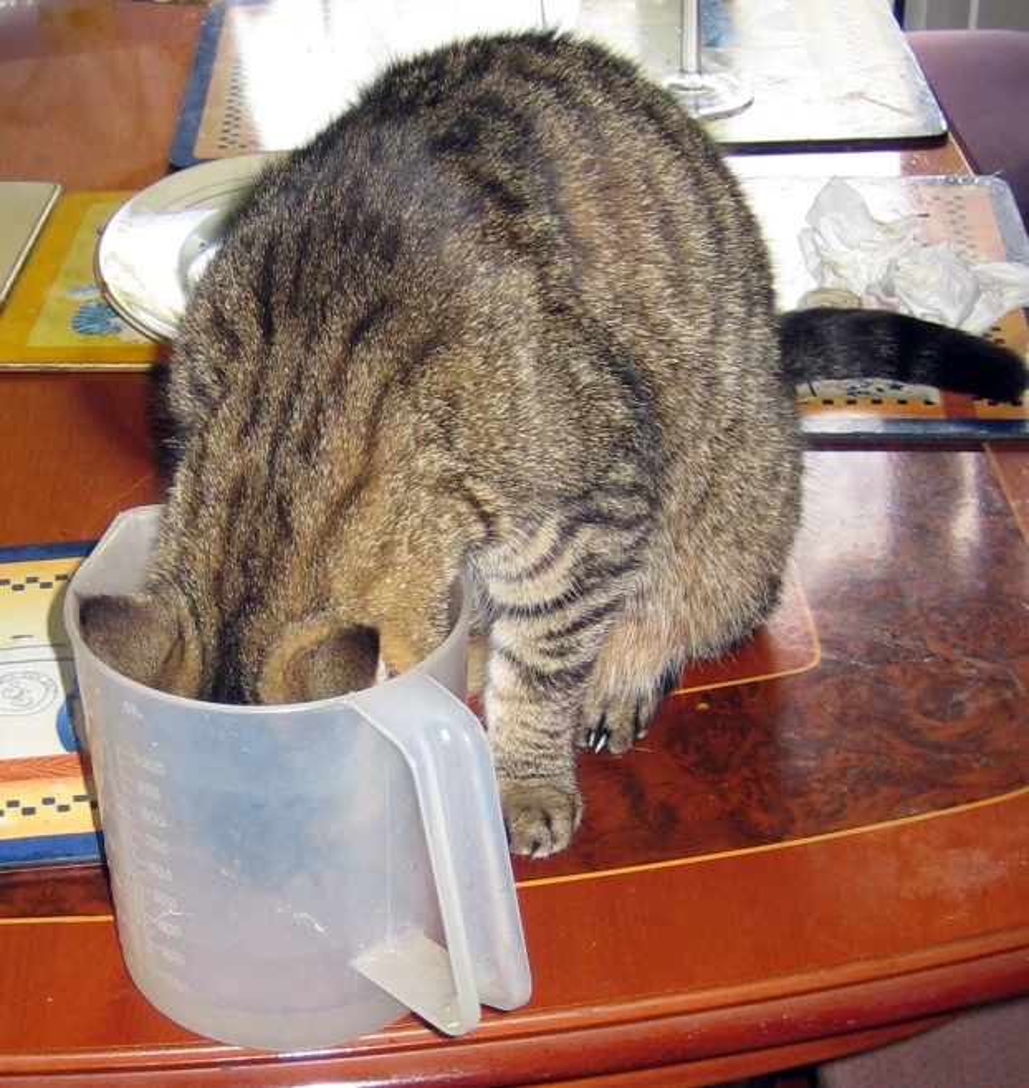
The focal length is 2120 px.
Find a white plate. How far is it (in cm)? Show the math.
Location: (171, 240)
Edge pixels: (118, 313), (235, 156)
Size in the image = √((235 - 118)² + (313 - 156)²) = 196 px
Real size ≈ 10.4 cm
Distance = focal length · real size / size in the image = 2120 · 10.4 / 196 = 112.5 cm
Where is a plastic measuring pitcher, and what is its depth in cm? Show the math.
Location: (298, 844)
Edge pixels: (65, 620), (512, 1007)
Size in the image = √((512 - 65)² + (1007 - 620)²) = 591 px
Real size ≈ 19.6 cm
Distance = focal length · real size / size in the image = 2120 · 19.6 / 591 = 70.3 cm
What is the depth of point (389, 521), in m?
0.807
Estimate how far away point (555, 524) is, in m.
0.865
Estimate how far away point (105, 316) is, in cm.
110.9
